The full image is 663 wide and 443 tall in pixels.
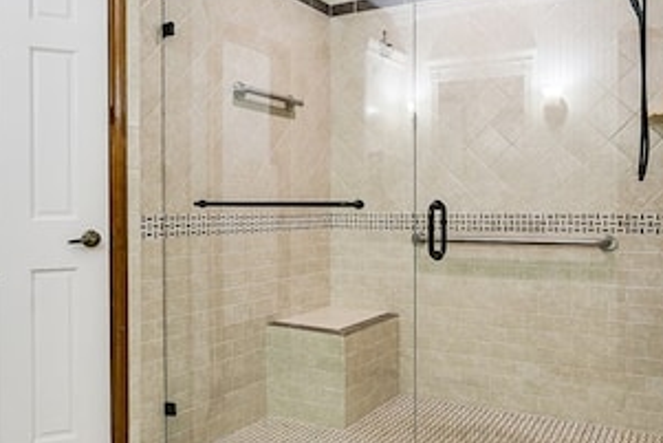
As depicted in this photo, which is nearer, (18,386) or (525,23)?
(18,386)

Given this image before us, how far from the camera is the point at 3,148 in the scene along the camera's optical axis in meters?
2.20

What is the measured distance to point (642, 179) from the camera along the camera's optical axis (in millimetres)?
2609

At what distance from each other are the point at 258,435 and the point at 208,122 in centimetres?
134

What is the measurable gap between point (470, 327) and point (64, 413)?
5.71ft

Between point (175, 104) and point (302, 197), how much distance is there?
775mm

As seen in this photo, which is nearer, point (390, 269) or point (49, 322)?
point (49, 322)

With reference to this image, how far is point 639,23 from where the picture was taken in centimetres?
252

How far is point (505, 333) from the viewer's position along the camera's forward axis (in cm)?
295

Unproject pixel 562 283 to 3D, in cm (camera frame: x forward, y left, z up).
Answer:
(281, -102, -27)

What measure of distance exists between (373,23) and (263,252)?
120 centimetres

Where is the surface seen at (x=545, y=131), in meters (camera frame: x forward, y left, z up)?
(2.80, -0.95, 0.40)

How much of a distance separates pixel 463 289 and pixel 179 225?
1.32 metres

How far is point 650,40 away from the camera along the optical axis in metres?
2.53

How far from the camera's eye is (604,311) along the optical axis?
8.89 feet

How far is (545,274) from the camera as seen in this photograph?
2.85 m

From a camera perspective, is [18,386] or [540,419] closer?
[18,386]

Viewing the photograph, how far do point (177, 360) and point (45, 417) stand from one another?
518mm

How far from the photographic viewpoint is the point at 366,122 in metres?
2.97

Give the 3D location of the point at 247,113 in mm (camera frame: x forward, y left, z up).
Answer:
(2911, 378, 496)

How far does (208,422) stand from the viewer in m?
2.67
